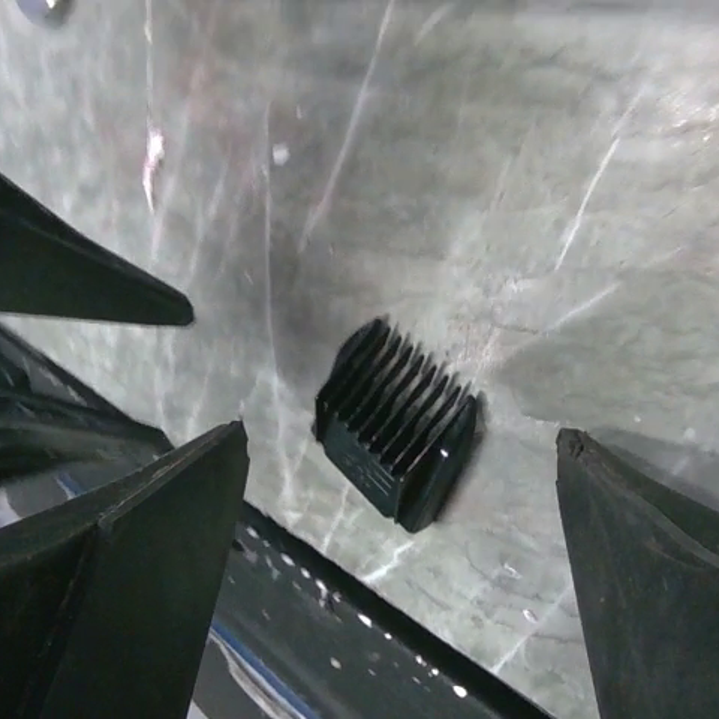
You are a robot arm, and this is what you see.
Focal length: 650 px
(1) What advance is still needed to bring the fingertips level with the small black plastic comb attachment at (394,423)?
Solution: Looks like 1 in.
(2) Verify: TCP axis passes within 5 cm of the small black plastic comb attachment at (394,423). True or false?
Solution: True
